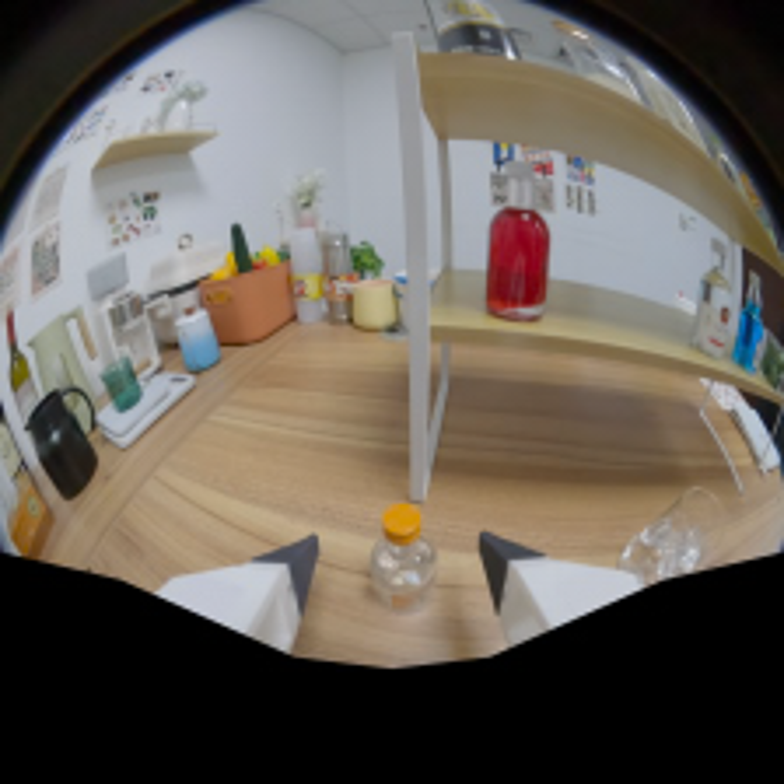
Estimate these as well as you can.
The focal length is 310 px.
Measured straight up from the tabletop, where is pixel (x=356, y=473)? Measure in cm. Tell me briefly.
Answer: It's 0.0 centimeters up.
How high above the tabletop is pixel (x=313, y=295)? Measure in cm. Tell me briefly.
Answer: Its height is 6.7 centimeters.
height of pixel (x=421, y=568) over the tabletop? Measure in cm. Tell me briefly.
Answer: Its height is 6.4 centimeters.
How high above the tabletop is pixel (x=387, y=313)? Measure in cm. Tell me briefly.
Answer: It's 3.5 centimeters up.
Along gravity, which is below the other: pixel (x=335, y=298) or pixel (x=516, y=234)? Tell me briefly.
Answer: Pixel (x=335, y=298) is lower.
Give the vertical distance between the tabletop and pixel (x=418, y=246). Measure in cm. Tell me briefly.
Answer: It's 20.2 centimeters up.
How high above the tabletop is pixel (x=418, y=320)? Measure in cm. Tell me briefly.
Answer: Its height is 16.2 centimeters.
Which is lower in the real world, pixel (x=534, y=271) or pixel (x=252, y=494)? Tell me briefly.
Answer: It's pixel (x=252, y=494).
